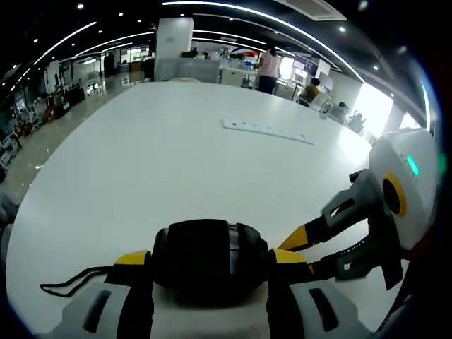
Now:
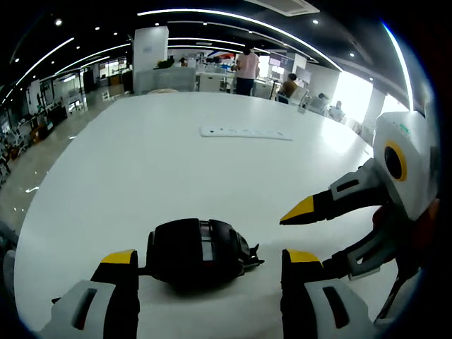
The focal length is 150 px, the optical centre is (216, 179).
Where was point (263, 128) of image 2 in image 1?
[285, 128]
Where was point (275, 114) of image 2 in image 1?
[296, 116]
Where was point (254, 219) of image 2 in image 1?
[270, 221]
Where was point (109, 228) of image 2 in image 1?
[113, 212]
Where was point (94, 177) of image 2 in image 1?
[105, 157]
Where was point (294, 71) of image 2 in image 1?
[317, 76]
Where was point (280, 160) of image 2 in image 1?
[299, 163]
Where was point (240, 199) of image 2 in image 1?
[257, 198]
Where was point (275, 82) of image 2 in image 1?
[297, 85]
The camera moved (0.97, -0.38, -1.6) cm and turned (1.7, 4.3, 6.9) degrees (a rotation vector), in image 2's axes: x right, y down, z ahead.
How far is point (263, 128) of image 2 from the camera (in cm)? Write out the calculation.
Match in image 1: (285, 128)
Lens distortion: too large to triangulate
Depth by eye ≈ 47.5 cm
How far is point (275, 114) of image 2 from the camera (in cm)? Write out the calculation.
Match in image 1: (296, 116)
Lens distortion: too large to triangulate
Depth by eye ≈ 65.0 cm
